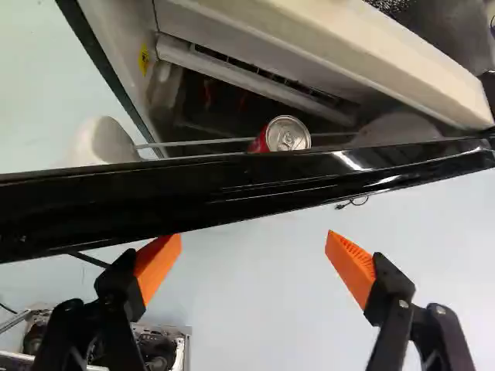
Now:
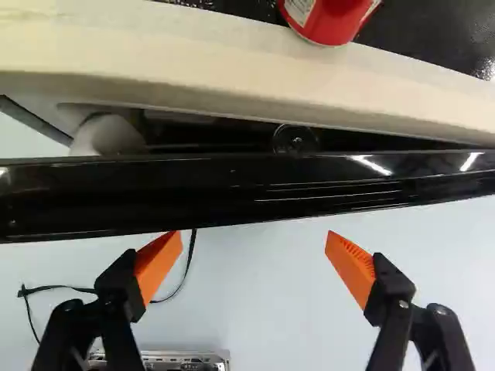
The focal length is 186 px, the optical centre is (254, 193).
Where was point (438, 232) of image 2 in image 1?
[404, 245]
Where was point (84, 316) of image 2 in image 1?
on the gripper
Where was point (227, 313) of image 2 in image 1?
[195, 290]
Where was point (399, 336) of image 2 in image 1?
on the gripper
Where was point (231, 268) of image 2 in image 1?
[206, 247]
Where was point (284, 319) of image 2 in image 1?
[250, 304]
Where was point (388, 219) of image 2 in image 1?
[361, 226]
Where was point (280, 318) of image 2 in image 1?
[246, 302]
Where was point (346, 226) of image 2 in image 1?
[322, 225]
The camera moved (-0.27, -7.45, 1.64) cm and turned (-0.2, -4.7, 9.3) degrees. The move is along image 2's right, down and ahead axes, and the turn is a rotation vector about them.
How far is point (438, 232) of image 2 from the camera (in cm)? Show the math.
Same point in image 1: (404, 245)
Lens distortion: too large to triangulate
Depth by eye: about 113.6 cm
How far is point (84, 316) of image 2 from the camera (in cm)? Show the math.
Same point in image 1: it moves with the camera, so can't triangulate
Depth by eye: about 10.0 cm
